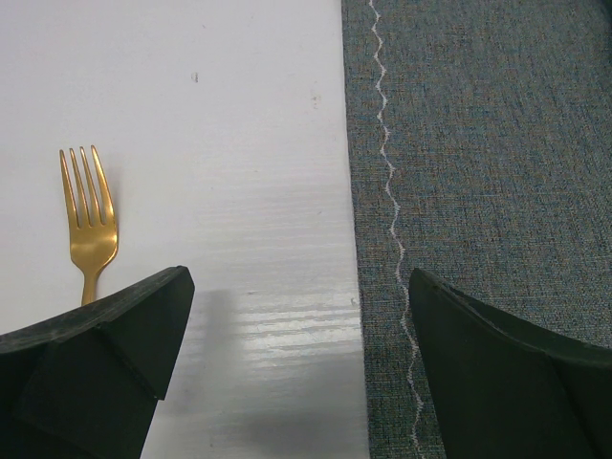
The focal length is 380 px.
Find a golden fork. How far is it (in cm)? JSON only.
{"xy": [94, 243], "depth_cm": 19.5}
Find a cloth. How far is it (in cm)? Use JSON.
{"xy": [479, 99], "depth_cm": 21.8}
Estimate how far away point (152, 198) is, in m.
0.206
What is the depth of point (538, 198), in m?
0.196
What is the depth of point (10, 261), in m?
0.197
